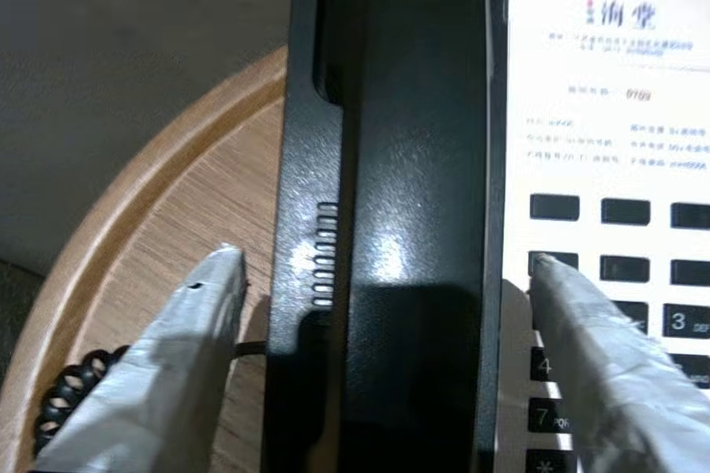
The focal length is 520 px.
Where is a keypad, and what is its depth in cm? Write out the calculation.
Position in the image: (624, 269)
Edge pixels: (600, 269), (649, 269)
Size in the image = 649 - 600 = 49 px
Physical size ~ 1.5 cm
Distance from the camera = focal length * physical size / size in the image = 520 * 1.5 / 49 = 15.9 cm
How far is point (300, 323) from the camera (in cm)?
15.3
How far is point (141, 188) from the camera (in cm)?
20.7
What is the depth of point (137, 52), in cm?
31.0
